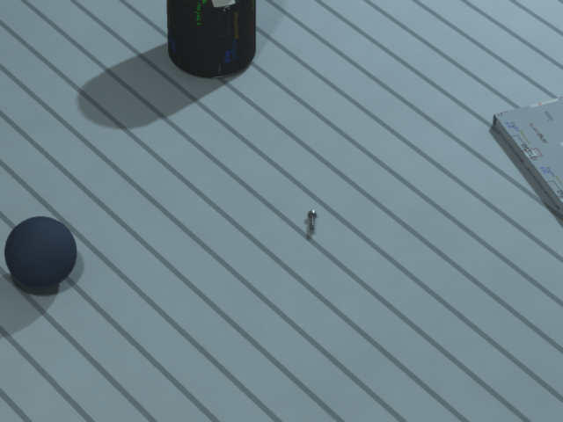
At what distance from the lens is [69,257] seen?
5.044 ft

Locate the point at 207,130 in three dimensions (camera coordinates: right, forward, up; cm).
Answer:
(-6.4, 171.1, 7.0)

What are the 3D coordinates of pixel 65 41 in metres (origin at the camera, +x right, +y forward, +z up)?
(-0.197, 1.803, 0.155)

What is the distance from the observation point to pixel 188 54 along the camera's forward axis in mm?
1748

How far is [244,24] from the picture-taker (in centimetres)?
173.6

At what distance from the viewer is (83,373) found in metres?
1.494

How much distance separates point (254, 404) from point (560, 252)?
299mm

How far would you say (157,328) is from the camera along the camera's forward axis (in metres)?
1.530

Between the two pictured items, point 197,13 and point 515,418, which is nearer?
point 515,418

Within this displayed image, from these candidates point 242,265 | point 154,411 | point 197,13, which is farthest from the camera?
point 197,13

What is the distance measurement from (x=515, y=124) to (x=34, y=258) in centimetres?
44.6

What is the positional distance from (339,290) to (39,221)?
0.242 m

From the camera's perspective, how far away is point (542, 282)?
157.5 cm

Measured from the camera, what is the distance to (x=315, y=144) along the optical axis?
169.9 cm

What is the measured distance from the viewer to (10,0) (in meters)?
1.850

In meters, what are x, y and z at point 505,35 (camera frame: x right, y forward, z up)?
(0.206, 1.819, 0.162)

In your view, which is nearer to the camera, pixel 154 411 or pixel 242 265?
pixel 154 411

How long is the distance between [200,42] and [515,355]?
0.422 metres

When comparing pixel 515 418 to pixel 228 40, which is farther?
pixel 228 40

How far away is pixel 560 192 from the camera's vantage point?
1638mm

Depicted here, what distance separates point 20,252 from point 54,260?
2.6 cm

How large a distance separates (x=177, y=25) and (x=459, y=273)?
1.158 feet

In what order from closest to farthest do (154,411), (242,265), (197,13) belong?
1. (154,411)
2. (242,265)
3. (197,13)
